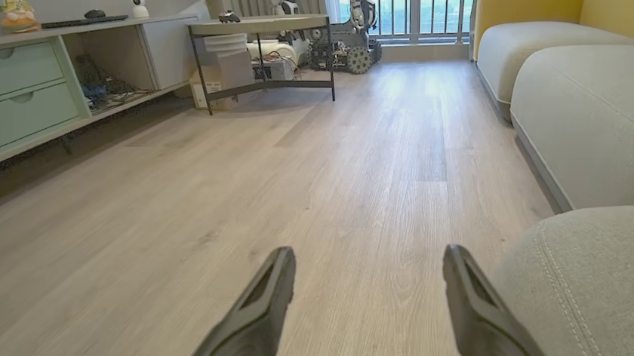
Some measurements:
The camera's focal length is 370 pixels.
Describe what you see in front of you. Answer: I see a room with a light wood floor, with a pale sofa along the right side and a low cabinet with light green drawers on the left. Further back there is a table with dark legs, some wheeled machinery, and a window or glass door with railings beyond it.
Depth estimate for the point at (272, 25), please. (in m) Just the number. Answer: 2.04
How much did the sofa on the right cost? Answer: I can't tell from the photo.
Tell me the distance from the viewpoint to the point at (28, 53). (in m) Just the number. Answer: 1.45
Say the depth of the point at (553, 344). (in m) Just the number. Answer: 0.24
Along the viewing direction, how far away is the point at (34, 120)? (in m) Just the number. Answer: 1.50
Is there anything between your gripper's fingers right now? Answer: No, the gripper is empty.
